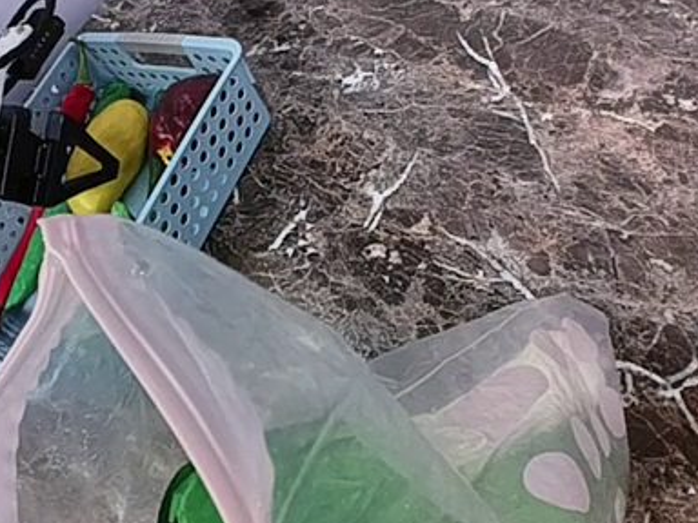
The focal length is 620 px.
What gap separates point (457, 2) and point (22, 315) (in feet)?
1.546

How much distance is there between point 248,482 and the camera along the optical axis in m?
0.092

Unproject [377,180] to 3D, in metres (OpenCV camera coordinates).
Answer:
(0.021, -0.059, 0.452)

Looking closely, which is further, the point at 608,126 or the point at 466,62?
the point at 466,62

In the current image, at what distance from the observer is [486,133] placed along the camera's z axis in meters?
0.442

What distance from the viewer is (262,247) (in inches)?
17.90

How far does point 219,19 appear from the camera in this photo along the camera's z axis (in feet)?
1.944

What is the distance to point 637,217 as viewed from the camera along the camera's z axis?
382mm

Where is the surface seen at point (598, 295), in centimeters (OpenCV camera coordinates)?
(15.6, 2.0, 36.9)

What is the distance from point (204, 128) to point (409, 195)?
153mm

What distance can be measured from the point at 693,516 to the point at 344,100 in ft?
1.277

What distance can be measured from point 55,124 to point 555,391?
35.3 cm

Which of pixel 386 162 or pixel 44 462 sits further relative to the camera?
pixel 386 162

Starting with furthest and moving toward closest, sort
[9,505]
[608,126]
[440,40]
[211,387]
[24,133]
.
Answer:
[440,40] > [608,126] > [24,133] > [9,505] > [211,387]

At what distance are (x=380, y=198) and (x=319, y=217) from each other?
1.85 inches

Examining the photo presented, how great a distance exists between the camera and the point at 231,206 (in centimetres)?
48.0

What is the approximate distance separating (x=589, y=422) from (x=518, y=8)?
1.135 feet

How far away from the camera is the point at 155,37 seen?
476 millimetres

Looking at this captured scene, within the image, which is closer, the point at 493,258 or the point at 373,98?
the point at 493,258

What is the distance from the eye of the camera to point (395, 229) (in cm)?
43.0

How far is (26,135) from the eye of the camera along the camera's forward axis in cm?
37.0

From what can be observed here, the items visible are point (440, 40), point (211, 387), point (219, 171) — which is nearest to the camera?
point (211, 387)

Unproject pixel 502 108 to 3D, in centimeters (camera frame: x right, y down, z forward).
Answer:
(11.6, -11.3, 44.7)
